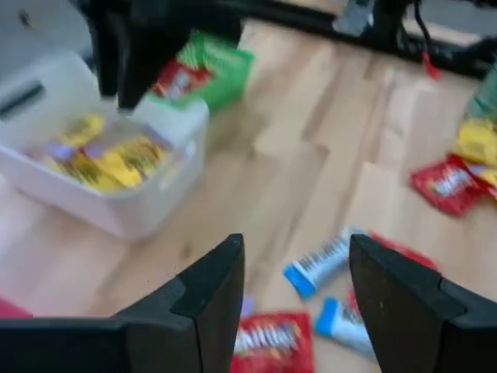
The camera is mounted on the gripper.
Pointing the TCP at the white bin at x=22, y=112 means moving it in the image up.
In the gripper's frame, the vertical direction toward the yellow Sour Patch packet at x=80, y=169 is down.
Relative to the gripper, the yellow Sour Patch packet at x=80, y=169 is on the left.
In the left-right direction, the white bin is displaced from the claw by 0.264m to the left.
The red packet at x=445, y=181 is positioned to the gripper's right.
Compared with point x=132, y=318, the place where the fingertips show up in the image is higher.
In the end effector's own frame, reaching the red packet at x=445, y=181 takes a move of 0.190m to the right, 0.065m down and 0.262m forward.
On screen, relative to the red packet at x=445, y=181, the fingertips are lower.
